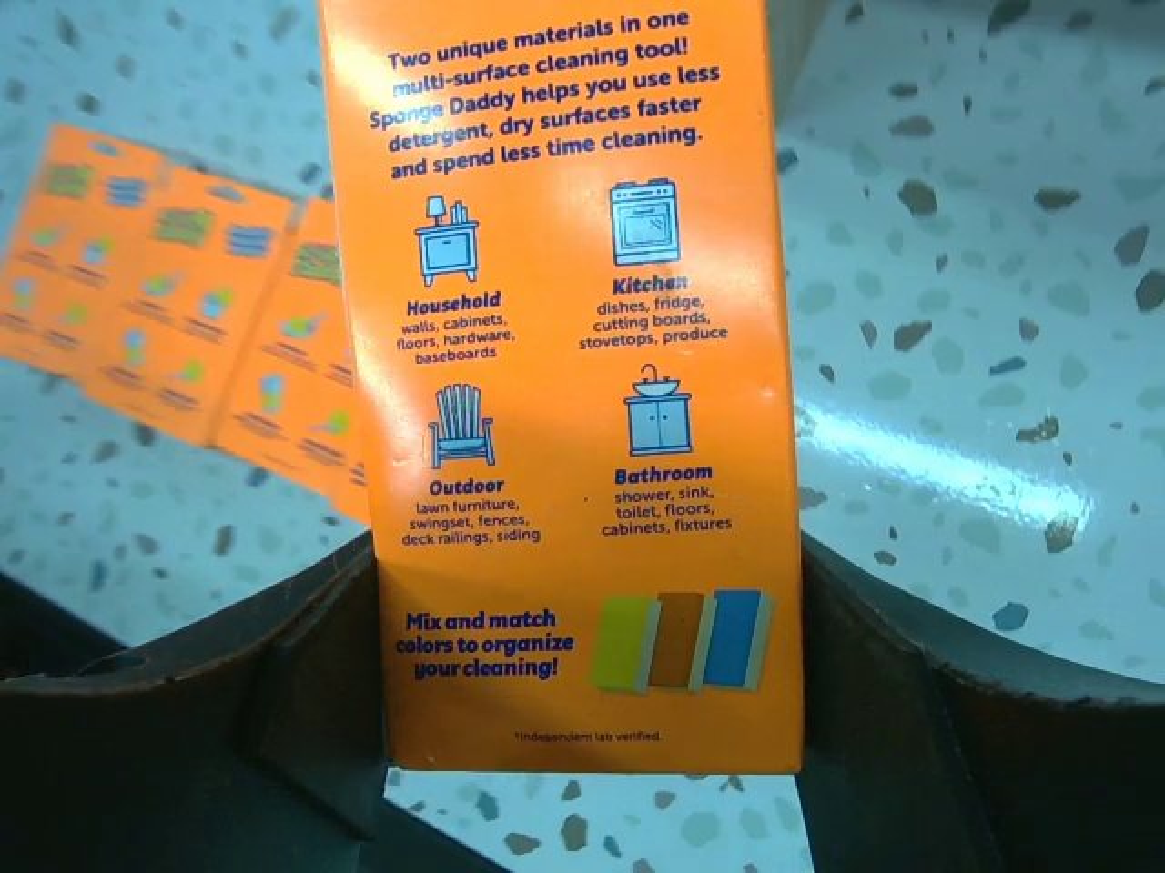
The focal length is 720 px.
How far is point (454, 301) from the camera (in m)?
0.11
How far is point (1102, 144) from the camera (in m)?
0.34
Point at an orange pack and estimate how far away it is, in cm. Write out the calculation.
Location: (556, 168)
Edge pixels: (363, 398), (789, 371)
Apparent size = √((789 - 363)² + (398 - 371)²) = 427 px
True size ≈ 6.4 cm
Depth = focal length · true size / apparent size = 720 · 6.4 / 427 = 10.8 cm
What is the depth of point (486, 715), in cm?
11.1
